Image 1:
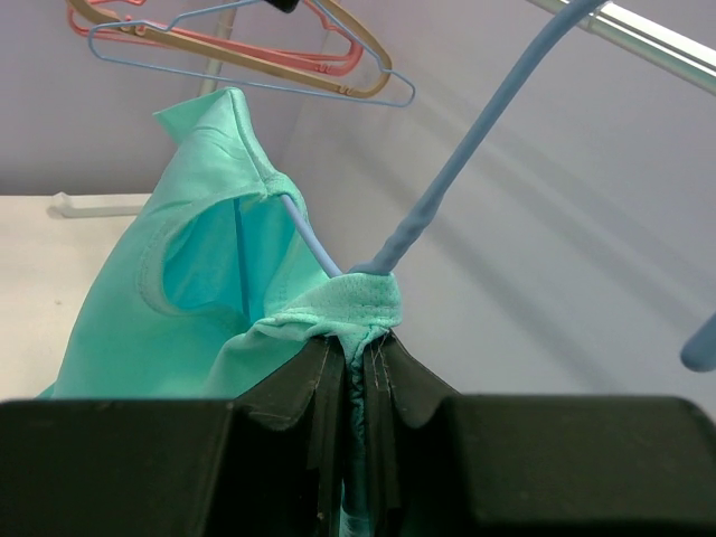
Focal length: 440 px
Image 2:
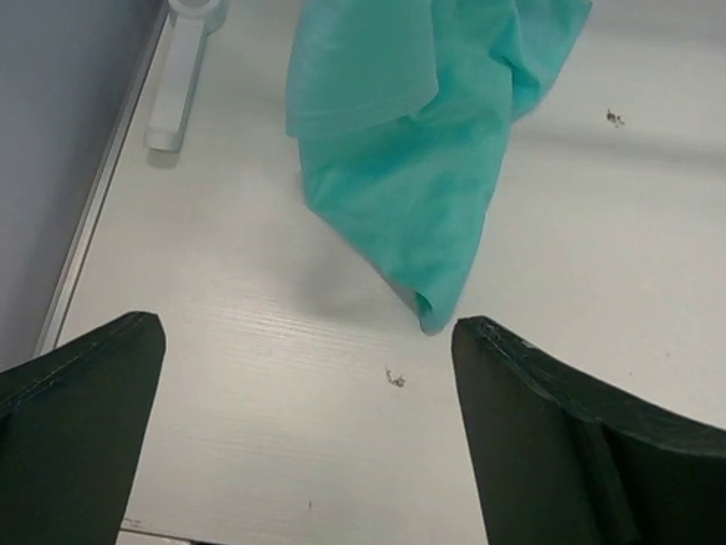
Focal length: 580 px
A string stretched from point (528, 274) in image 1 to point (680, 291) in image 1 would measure 17 centimetres.
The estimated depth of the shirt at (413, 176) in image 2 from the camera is 55 centimetres.
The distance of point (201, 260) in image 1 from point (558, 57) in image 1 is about 52 centimetres.
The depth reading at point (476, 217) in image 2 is 53 centimetres.
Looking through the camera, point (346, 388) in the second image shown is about 48 centimetres away.
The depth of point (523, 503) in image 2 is 10 centimetres.
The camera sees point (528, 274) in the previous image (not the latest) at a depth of 58 centimetres.
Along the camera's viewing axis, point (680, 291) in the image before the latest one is 46 centimetres out.
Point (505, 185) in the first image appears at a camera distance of 59 centimetres.
